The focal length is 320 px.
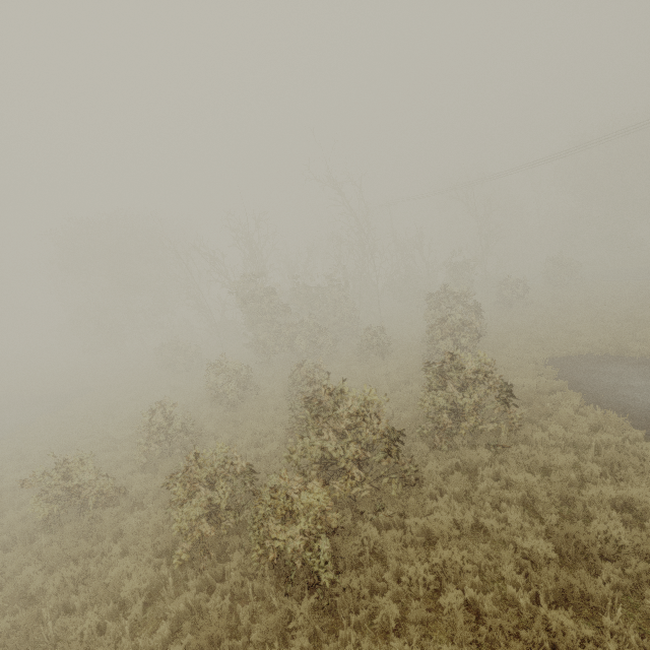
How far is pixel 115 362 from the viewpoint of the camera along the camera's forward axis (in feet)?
106

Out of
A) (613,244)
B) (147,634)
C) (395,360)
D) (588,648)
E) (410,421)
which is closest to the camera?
(588,648)

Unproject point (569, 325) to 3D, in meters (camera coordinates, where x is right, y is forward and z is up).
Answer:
(14.31, 19.05, -0.03)

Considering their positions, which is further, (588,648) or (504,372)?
(504,372)

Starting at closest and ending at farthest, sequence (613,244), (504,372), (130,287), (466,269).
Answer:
1. (504,372)
2. (466,269)
3. (130,287)
4. (613,244)

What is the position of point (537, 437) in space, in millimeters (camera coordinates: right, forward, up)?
(5836, 8914, -3078)

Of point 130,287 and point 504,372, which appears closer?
point 504,372

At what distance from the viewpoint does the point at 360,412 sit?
281 inches

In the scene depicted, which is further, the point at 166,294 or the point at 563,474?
the point at 166,294

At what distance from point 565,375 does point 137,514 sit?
52.9ft

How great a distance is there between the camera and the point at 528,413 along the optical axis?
34.5 ft

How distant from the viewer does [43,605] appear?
6918 mm

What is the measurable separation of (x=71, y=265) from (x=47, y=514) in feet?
99.1

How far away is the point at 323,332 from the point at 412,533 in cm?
1363

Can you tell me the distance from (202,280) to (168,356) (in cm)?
2755

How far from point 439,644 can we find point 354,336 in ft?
64.1

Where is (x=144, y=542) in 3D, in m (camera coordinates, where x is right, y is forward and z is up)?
(-4.23, 7.63, -5.12)

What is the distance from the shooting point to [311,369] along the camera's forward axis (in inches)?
552

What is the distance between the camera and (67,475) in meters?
9.38
